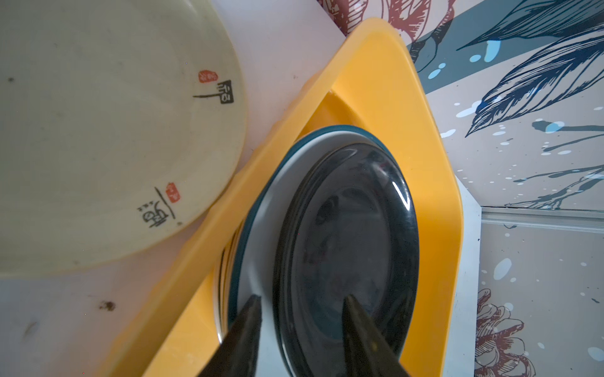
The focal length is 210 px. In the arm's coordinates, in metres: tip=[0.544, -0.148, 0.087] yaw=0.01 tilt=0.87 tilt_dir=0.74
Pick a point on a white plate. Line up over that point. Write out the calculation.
White plate: pixel (120, 153)
Going straight down, the gripper lands at: (290, 301)
Gap right in the image: about -0.060 m
Gap up in the image: about 0.067 m
Image right, in the arm's axes = (cos(yaw), sin(yaw)) = (cos(0.01), sin(0.01)) = (1.000, 0.010)
Image up, in the arm's axes = (-sin(yaw), cos(yaw)) = (-0.010, 1.000)
Move = gap right * image right + gap up * image up = -0.060 * (1.000, 0.010) + 0.067 * (-0.010, 1.000) = (-0.061, 0.066) m
New position = tip + move = (0.544, -0.148) + (-0.061, 0.066) = (0.483, -0.082) m
Distance to move = sqrt((-0.061)^2 + 0.066^2) = 0.090 m
Lined up already (within 0.02 m)? 0.090 >= 0.02, so no
